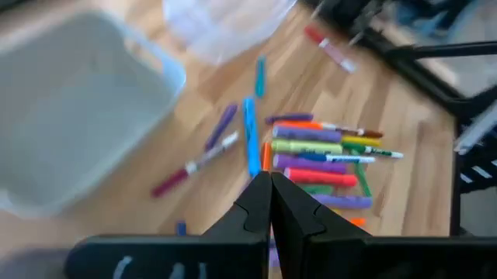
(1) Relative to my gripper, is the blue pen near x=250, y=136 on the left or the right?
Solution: left
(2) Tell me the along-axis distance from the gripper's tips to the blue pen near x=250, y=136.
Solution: 23.9 centimetres
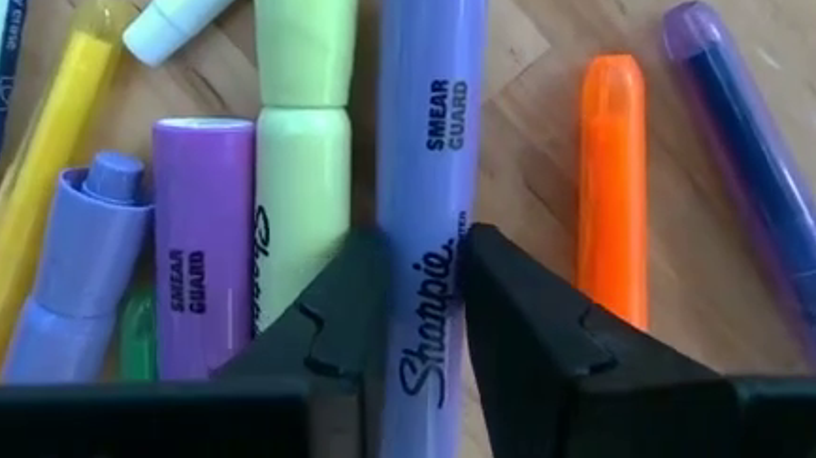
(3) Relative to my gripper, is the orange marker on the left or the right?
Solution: right
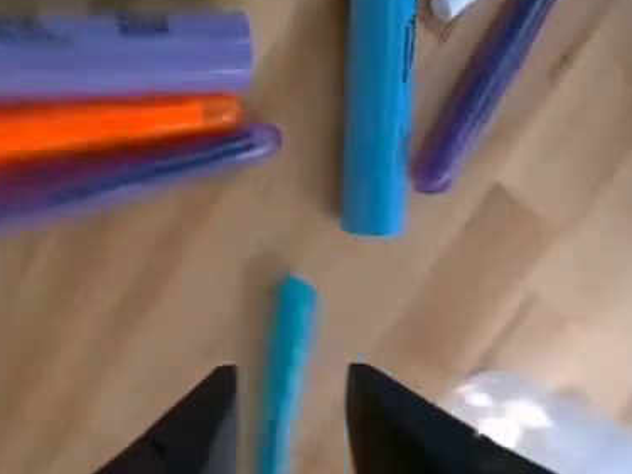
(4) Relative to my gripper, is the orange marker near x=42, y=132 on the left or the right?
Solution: left
